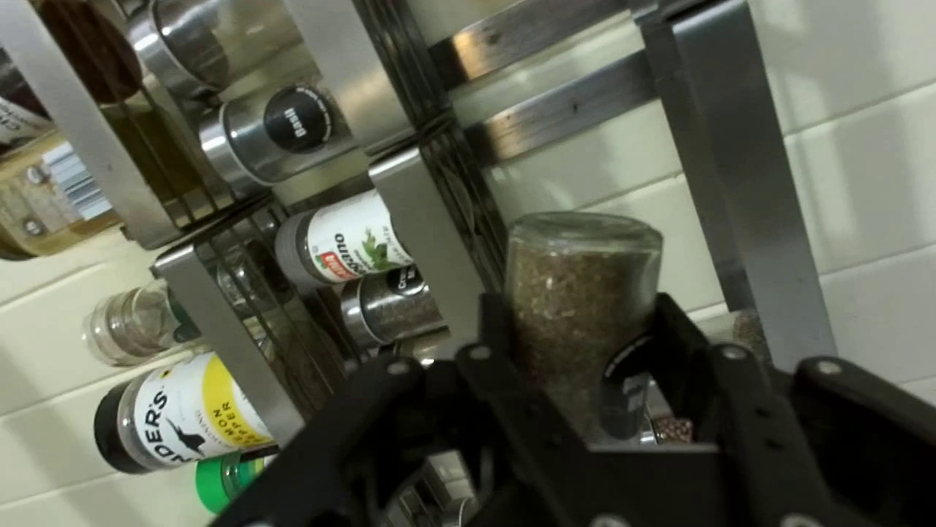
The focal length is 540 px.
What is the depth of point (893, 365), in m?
0.31
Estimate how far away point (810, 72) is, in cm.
26.0
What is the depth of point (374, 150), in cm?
22.0
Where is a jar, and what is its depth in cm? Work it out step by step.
Pixel: (578, 293)
Endpoints: (514, 315), (643, 331)
Span in pixels = sqrt((643 - 514)^2 + (331 - 315)^2) = 130 px
Real span: about 3.4 cm
Distance = focal length * real span / span in pixels = 540 * 3.4 / 130 = 14.1 cm
